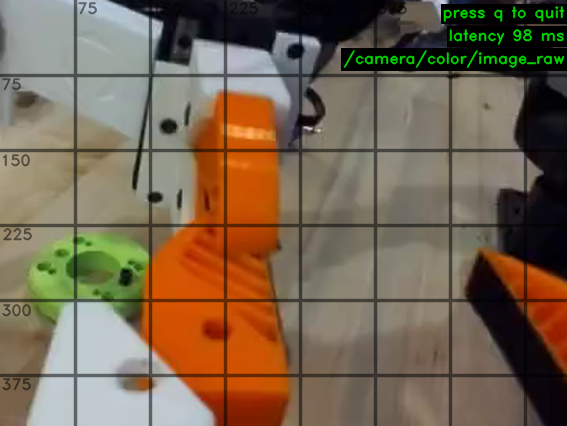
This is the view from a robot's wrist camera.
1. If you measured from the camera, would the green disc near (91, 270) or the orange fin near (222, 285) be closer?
the orange fin
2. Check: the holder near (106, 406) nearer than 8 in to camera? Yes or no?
yes
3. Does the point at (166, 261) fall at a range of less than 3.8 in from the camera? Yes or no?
no
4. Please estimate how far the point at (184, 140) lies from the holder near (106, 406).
roughly 5.7 in
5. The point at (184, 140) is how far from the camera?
roughly 9.5 in
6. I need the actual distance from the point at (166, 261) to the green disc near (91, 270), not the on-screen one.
roughly 10.6 in
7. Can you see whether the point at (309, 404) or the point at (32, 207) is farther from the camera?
the point at (32, 207)
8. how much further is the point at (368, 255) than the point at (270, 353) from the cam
roughly 13.5 in
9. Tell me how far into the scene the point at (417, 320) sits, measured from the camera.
roughly 16.9 in
